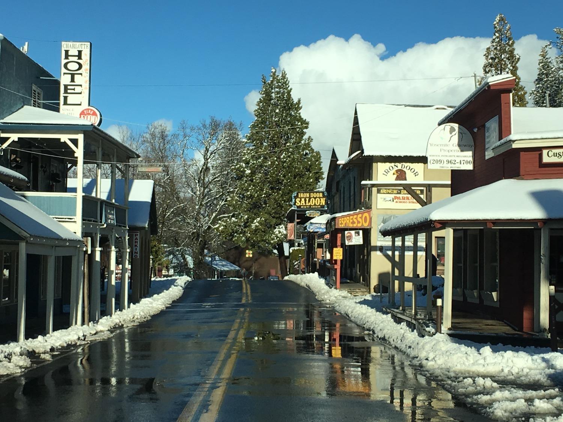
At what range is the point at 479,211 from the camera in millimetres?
14781

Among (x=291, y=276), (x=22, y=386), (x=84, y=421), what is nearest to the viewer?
(x=84, y=421)

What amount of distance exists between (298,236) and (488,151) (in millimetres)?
42830

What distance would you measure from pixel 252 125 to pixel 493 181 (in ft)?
156

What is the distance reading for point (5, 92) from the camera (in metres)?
21.0

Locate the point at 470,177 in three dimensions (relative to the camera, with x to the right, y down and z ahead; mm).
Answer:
(5712, -1008, 20641)

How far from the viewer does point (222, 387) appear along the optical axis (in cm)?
1077

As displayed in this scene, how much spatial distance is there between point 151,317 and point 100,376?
42.7 feet

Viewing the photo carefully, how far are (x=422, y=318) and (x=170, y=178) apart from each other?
43.3 m

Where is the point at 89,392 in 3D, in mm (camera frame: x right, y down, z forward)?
(-2927, 2775, 10453)

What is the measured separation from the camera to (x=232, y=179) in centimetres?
6406

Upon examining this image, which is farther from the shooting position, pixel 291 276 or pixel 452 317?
pixel 291 276

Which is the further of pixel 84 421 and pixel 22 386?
pixel 22 386

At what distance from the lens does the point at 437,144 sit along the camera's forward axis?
19922 millimetres

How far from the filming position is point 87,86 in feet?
79.6

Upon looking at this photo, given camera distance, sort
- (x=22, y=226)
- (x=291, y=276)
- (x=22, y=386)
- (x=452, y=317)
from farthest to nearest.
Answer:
1. (x=291, y=276)
2. (x=452, y=317)
3. (x=22, y=226)
4. (x=22, y=386)

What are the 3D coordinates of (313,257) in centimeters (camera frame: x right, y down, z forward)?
(263, 389, 5672)

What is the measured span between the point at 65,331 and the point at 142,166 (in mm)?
16860

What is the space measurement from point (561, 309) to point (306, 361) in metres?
5.33

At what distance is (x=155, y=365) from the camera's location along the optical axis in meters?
13.3

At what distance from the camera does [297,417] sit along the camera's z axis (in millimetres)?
8750

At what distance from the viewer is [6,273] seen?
22.0 meters

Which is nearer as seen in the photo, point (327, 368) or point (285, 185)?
point (327, 368)
